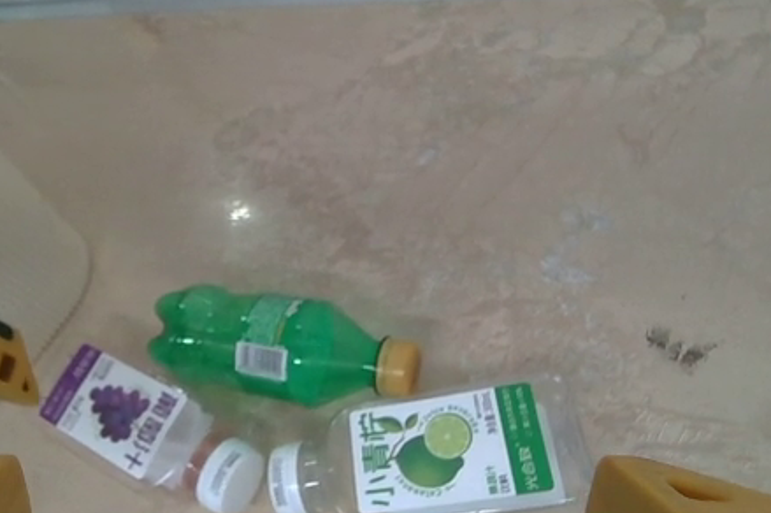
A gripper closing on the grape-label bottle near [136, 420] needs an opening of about 53 mm.
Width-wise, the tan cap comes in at 23 mm.
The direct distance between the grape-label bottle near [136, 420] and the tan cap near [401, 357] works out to 160 mm.
